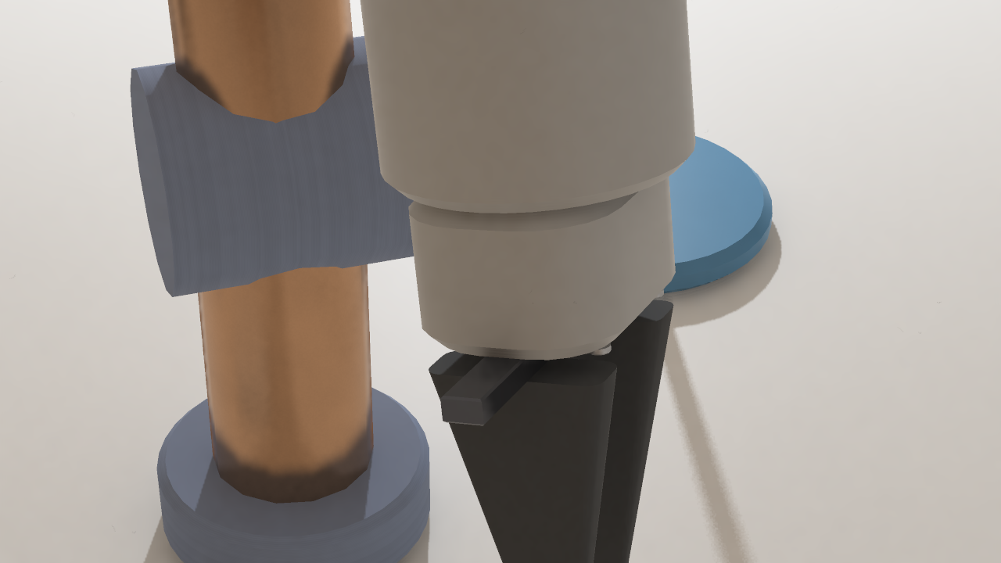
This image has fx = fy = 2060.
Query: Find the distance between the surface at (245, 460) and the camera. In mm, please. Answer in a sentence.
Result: The estimated depth of the surface at (245, 460) from the camera is 861 millimetres.
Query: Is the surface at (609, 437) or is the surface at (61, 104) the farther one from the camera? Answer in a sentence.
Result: From the camera's viewpoint, the farther of the surface at (609, 437) and the surface at (61, 104) is the surface at (61, 104).
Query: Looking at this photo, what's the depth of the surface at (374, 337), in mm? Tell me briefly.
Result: The depth of the surface at (374, 337) is 1024 millimetres.
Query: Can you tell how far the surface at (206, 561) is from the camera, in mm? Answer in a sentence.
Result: As far as I can tell, the surface at (206, 561) is 869 millimetres from the camera.
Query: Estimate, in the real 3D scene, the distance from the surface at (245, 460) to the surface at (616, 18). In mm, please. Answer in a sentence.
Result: As the crow flies, the surface at (245, 460) to the surface at (616, 18) is 488 millimetres.
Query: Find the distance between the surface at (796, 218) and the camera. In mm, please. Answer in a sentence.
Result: From the lens, the surface at (796, 218) is about 1116 millimetres away.
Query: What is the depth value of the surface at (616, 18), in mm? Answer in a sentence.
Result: Measured from the camera, the surface at (616, 18) is 409 millimetres away.
